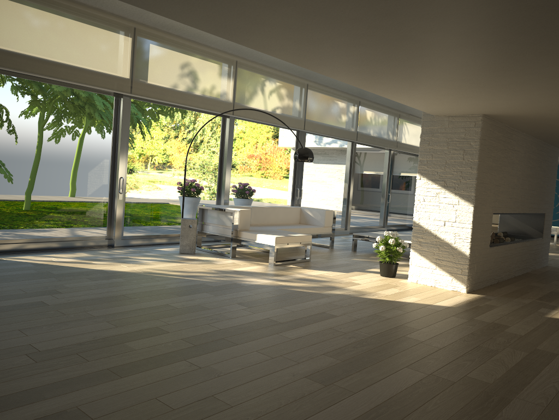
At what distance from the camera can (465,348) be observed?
3401 millimetres

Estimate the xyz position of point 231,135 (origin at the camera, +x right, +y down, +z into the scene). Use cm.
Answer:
(-79, -112, 795)

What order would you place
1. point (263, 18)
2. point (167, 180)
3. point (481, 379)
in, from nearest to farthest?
point (263, 18), point (481, 379), point (167, 180)

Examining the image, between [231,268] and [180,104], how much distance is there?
2746 mm

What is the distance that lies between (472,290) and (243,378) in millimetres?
3680

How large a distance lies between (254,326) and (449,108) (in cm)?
309

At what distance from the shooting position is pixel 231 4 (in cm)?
249

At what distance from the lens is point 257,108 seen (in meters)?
8.32

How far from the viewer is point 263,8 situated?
2508 mm

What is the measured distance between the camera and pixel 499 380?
2.85 metres

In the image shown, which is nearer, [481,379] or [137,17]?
[481,379]

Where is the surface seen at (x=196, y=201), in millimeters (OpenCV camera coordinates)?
(-1322, -35, 7688)

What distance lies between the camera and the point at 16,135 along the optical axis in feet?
18.7

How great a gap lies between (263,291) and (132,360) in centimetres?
207

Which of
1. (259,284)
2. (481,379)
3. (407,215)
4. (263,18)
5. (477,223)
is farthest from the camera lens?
(407,215)

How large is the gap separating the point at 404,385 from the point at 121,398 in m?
1.49

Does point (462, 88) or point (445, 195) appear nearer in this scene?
point (462, 88)

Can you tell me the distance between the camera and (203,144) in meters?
7.70

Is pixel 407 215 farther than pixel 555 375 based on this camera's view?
Yes

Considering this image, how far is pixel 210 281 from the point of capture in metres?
4.97

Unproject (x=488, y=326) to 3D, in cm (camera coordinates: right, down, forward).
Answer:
(174, 102, 402)

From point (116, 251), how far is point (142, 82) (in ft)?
7.58

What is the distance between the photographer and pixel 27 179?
583 cm
